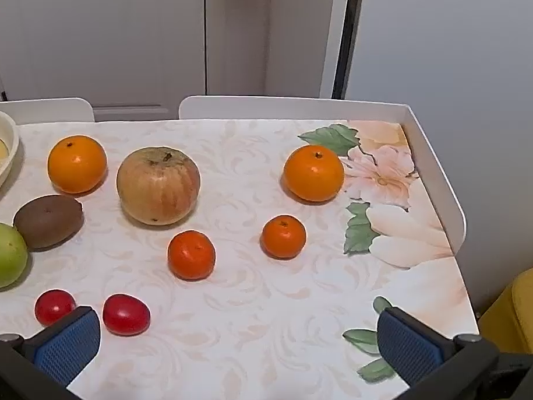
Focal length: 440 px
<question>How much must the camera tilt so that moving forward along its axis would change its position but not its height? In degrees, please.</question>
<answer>45</answer>
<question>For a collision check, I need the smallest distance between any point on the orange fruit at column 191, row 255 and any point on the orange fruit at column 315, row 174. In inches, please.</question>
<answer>4</answer>
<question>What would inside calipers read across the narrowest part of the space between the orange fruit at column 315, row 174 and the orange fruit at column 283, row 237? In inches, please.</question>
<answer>2</answer>
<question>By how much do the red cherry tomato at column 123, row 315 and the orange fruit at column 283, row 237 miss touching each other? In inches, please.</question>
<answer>4</answer>
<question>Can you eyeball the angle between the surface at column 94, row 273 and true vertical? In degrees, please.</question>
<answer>90</answer>
